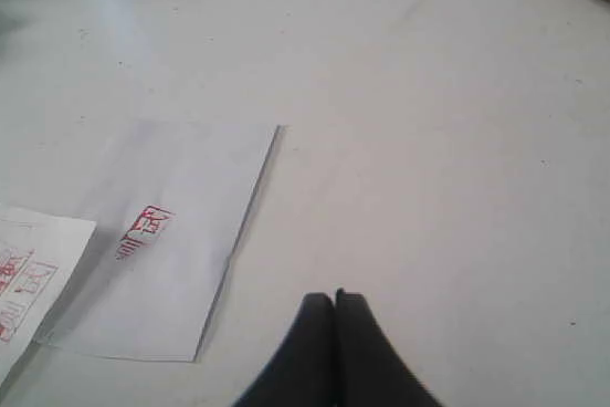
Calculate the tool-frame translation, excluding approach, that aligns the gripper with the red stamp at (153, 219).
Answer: 0.093 meters left, 0.045 meters down
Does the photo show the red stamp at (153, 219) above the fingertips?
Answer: yes
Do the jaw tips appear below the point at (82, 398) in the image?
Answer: no
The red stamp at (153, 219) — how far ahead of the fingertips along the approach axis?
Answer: 0.164 meters
